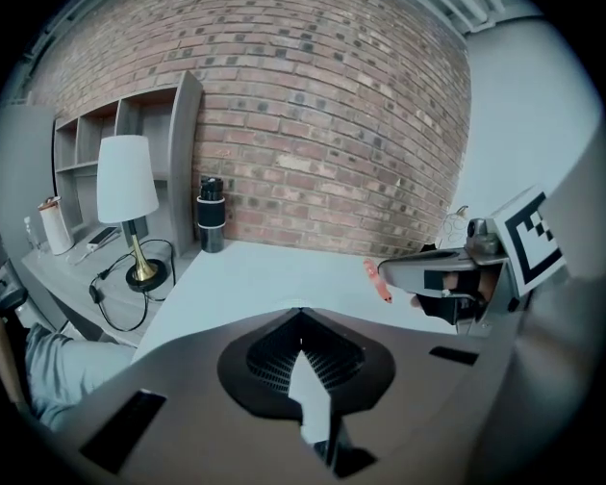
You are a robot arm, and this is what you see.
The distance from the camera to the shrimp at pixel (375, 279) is 6.0 inches.
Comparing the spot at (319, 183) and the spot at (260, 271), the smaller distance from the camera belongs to the spot at (260, 271).
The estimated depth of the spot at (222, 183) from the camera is 15.7 inches.
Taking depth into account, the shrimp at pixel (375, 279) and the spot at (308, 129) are 20.3 inches apart.
